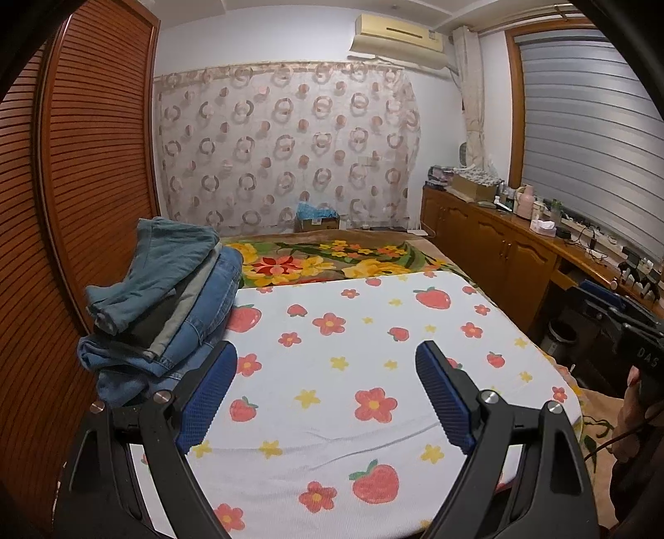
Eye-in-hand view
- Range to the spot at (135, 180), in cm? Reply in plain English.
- From the lens, the spot at (135, 180) is about 85.0 centimetres away.
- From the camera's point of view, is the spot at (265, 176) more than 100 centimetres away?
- Yes.
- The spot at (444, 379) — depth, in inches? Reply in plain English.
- In this image, the depth of the spot at (444, 379) is roughly 3.1 inches.
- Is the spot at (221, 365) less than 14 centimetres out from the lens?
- Yes.
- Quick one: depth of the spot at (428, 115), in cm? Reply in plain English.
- The distance between the lens and the spot at (428, 115) is 189.7 centimetres.
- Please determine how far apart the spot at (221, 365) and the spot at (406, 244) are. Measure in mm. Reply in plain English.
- The actual distance between the spot at (221, 365) and the spot at (406, 244) is close to 1509 millimetres.
